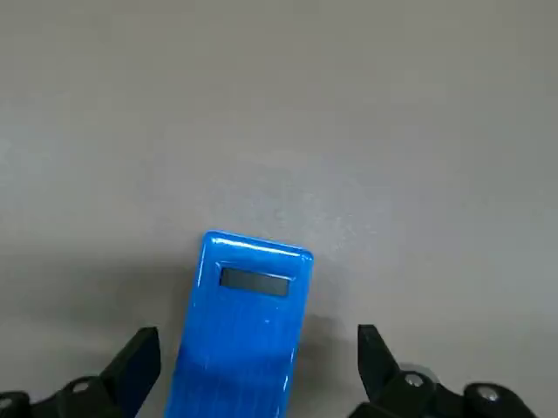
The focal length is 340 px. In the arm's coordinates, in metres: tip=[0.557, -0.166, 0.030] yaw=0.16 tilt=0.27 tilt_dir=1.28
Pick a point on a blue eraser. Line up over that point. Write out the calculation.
Blue eraser: at (248, 322)
Spot straight below the gripper: (261, 328)
Gap right in the image ~ -0.006 m
Gap up in the image ~ 0.004 m
Image right, in the arm's axes = (cos(yaw), sin(yaw)) = (cos(0.16), sin(0.16)) = (0.987, 0.159)
Image up, in the arm's axes = (-sin(yaw), cos(yaw)) = (-0.159, 0.987)
Move = gap right * image right + gap up * image up = -0.006 * (0.987, 0.159) + 0.004 * (-0.159, 0.987) = (-0.007, 0.003) m
Target = tip + move = (0.557, -0.166) + (-0.007, 0.003) = (0.550, -0.163) m
Length of the move = sqrt((-0.007)**2 + 0.003**2) = 0.008 m
Lined up to begin with (within 0.02 m)? 0.008 < 0.02, so yes
